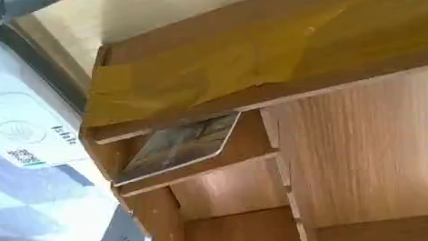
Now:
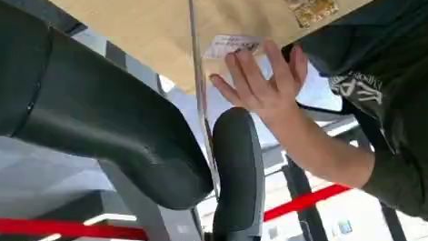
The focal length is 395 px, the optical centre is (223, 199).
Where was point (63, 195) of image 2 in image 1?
out of view
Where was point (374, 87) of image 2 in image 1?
out of view
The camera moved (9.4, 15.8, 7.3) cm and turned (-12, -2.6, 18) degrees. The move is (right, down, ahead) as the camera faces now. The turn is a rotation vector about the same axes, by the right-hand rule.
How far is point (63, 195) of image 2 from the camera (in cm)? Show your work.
Same point in image 1: out of view, so can't triangulate
Depth ≈ 331.2 cm
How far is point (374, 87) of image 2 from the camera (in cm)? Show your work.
Same point in image 1: out of view, so can't triangulate
Depth ≈ 92.3 cm
